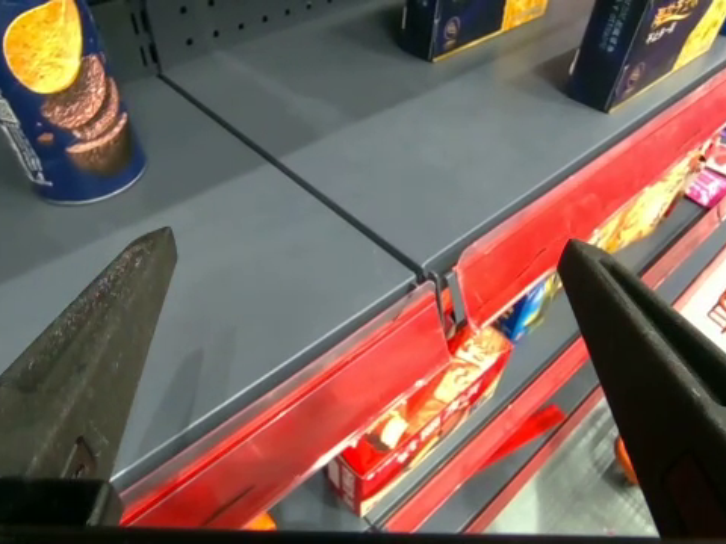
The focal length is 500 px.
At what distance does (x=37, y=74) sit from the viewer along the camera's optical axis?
0.215 m

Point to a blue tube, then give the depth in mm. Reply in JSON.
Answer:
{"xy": [56, 91], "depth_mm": 224}

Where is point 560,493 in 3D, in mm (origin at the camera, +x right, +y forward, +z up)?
(418, 1069, -472)

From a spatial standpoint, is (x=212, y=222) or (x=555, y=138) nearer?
(x=212, y=222)

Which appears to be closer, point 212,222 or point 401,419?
point 212,222

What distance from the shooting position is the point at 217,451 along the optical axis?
18.5cm

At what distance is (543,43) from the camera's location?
1.418ft

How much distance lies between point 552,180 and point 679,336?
0.226 metres

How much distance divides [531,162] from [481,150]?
0.031 m

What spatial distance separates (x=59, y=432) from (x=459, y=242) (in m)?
0.215

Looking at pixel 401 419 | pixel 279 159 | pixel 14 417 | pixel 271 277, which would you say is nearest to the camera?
pixel 14 417

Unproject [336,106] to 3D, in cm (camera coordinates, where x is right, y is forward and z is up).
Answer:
(-1.9, 34.7, 11.6)

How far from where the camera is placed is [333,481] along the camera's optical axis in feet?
1.721

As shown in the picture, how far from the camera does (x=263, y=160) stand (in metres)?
0.299

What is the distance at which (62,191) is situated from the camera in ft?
0.841

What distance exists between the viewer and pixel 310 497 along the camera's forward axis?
0.537 meters

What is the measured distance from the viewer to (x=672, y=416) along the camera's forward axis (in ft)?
0.292

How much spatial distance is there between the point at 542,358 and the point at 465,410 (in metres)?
0.197
